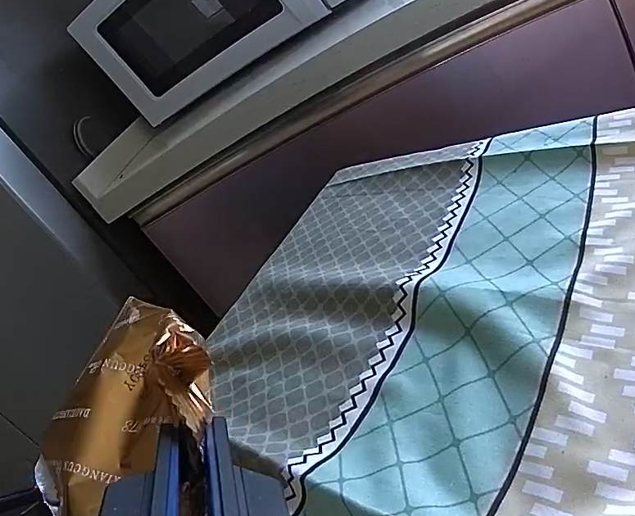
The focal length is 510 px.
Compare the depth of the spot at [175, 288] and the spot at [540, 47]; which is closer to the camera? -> The spot at [540, 47]
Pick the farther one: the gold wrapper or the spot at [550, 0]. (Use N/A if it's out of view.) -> The spot at [550, 0]
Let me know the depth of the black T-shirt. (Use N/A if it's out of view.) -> N/A
